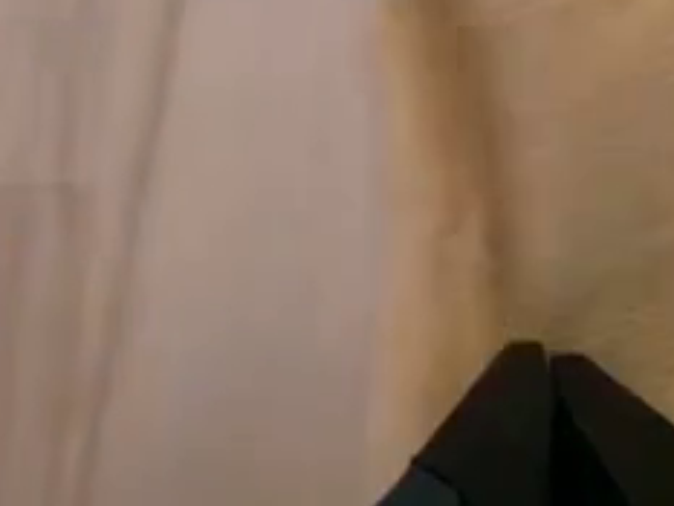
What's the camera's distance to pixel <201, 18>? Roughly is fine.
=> Maybe 0.14 m.
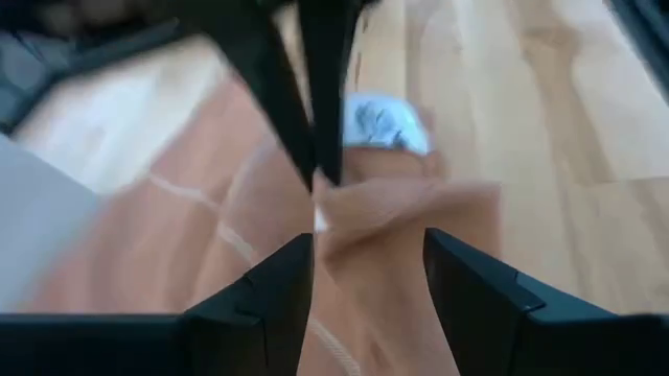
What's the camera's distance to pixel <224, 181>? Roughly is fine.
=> Maybe 0.27 m.
